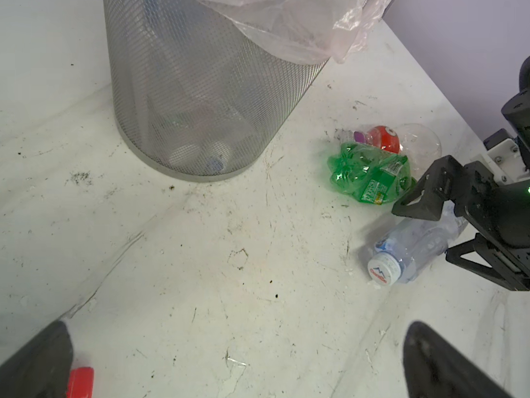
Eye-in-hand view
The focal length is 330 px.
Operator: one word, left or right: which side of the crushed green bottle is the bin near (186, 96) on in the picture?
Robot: left
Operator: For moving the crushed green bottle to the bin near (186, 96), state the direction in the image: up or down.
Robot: up
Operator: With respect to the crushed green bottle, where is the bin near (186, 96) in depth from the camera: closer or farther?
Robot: closer
